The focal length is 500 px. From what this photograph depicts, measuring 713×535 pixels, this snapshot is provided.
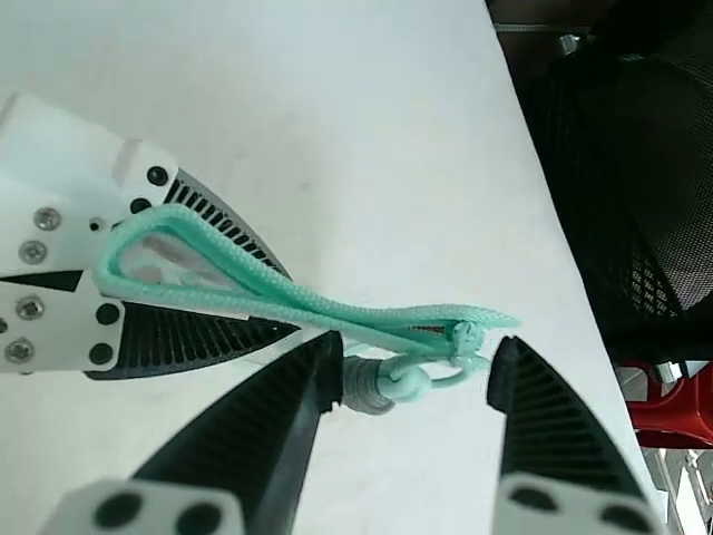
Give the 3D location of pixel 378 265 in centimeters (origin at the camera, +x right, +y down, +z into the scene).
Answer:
(0.8, -0.2, 38.1)

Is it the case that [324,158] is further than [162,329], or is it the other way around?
[324,158]

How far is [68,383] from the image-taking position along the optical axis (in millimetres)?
269

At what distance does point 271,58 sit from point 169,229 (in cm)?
27.1

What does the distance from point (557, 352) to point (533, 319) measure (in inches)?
1.61

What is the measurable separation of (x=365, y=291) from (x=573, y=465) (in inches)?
11.33

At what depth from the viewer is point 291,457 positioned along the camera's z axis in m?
0.099

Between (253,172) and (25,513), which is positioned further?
(253,172)

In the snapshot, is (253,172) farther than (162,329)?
Yes

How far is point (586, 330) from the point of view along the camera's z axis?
0.485 meters

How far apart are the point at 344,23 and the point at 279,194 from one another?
162mm

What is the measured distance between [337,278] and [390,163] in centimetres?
11.0

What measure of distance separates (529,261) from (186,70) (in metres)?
0.325

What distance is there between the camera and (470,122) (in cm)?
46.0

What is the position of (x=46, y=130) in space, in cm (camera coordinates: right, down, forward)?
(-8.0, -3.4, 12.6)

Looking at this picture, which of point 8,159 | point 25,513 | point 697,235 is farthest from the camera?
point 697,235

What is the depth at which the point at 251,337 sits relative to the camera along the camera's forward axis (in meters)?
0.169

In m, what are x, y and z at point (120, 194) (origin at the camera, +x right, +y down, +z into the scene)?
(-0.069, -0.020, 0.140)

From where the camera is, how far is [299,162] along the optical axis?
1.189ft

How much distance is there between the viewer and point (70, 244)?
0.131m

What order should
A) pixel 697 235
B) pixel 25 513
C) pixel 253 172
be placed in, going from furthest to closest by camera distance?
pixel 697 235 > pixel 253 172 > pixel 25 513

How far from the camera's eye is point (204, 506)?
0.075 metres

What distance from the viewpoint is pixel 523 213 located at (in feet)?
1.550
